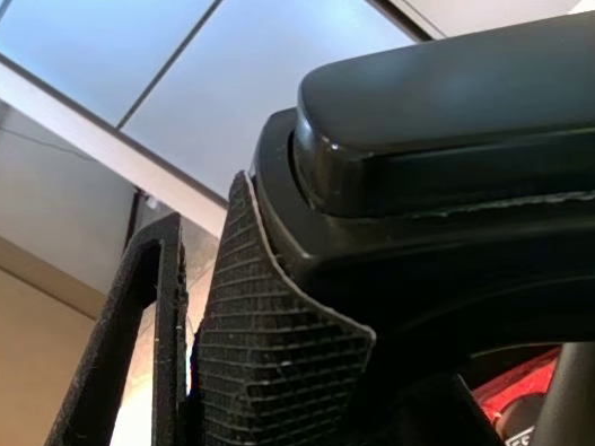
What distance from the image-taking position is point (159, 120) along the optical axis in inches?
71.59

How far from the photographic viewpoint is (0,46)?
1.644m

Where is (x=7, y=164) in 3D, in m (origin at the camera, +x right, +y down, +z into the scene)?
(-1.540, -0.316, 3.742)

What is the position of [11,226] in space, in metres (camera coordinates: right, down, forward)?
(-1.404, 0.013, 3.450)

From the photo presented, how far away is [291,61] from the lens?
1.760 m

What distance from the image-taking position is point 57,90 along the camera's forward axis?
174.8 centimetres

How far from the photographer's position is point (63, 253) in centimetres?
359.4

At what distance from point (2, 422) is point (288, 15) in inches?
70.42

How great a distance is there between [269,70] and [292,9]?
155 millimetres

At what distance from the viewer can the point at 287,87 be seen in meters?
1.809

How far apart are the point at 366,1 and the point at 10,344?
1933 millimetres

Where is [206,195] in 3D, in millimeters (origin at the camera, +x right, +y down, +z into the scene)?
(-254, -72, 2001)

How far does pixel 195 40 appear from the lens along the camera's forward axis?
1692mm

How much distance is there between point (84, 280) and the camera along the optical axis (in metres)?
3.566

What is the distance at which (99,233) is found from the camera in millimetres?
3904

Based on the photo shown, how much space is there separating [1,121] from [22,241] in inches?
34.11

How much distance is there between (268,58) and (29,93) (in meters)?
0.587
